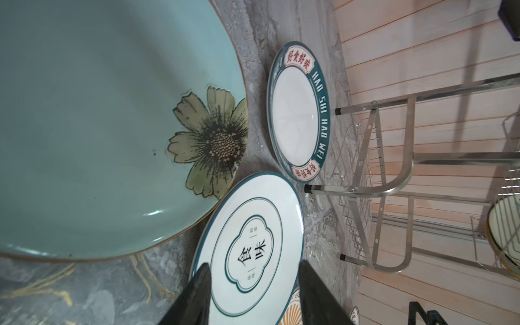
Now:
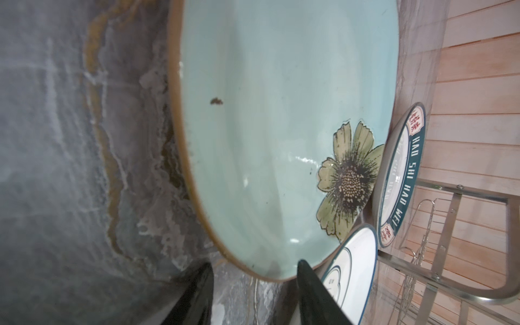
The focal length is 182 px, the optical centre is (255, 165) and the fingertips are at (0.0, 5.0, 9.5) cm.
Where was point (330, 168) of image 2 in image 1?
[185, 140]
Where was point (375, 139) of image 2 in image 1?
[235, 96]
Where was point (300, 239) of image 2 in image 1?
[165, 209]
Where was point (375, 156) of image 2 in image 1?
[241, 111]
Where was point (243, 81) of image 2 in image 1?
out of view
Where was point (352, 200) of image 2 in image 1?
[229, 158]
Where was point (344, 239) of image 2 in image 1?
[223, 195]
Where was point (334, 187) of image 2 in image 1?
[203, 154]
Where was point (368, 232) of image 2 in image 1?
[269, 178]
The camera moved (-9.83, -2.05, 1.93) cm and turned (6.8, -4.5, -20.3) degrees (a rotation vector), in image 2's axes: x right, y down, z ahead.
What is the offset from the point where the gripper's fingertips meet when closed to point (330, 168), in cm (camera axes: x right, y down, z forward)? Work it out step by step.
In image 1: (185, 140)
Lens distortion: small
With the camera's turn undone = (185, 140) rotated by (-6.8, 4.5, 20.3) degrees = (210, 142)
Parallax in x = 210 - 330 = -120 px
Pixels from centre = 210 - 255 = -45 px
Depth = (focal length * move right - pixels from centre * move ahead) / parallax = (182 * (-9.83) - (-45) * 1.93) / (-120) = (-1789.06 - (-86.85)) / (-120) = -1702.21 / (-120) = 14.2 cm
Right of the camera = (x - centre x) * depth / focal length = (330 - 255) * 14.2 / 182 = 5.9 cm
Down from the camera = (y - centre y) * depth / focal length = (168 - 165) * 14.2 / 182 = 0.2 cm
From the fingertips = (right, down, depth) - fingertips = (5.9, 0.2, 14.2) - (0.0, 5.0, 9.5) = (5.9, -4.8, 4.7) cm
Between the fingers? no
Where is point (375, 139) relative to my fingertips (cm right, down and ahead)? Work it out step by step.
In image 1: (235, 96)
Lens distortion: small
With the camera's turn undone = (235, 96) rotated by (-6.8, 4.5, 20.3) degrees = (270, 119)
Parallax in x = 270 - 375 = -105 px
Pixels from centre = 270 - 255 = 15 px
Depth = (focal length * move right - pixels from centre * move ahead) / parallax = (182 * (-9.83) - 15 * 1.93) / (-105) = (-1789.06 - 28.95) / (-105) = -1818.01 / (-105) = 17.3 cm
Right of the camera = (x - centre x) * depth / focal length = (375 - 255) * 17.3 / 182 = 11.4 cm
Down from the camera = (y - centre y) * depth / focal length = (139 - 165) * 17.3 / 182 = -2.5 cm
From the fingertips = (right, down, depth) - fingertips = (11.4, -2.5, 17.3) - (0.0, 5.0, 9.5) = (11.4, -7.5, 7.8) cm
Between the fingers? no
